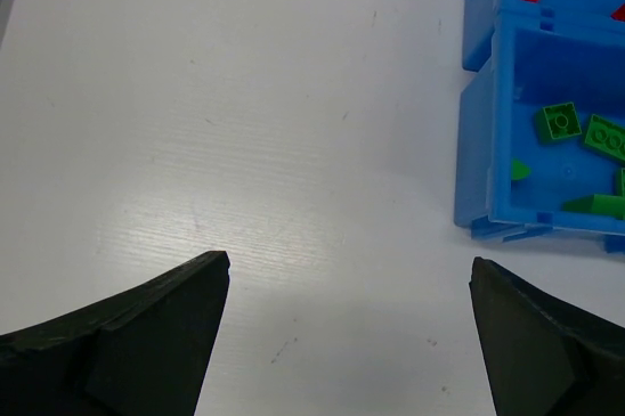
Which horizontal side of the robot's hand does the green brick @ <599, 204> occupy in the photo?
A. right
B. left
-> A. right
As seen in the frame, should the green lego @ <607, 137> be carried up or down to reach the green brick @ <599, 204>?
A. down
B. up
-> A. down
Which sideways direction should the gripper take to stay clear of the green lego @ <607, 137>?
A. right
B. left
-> B. left
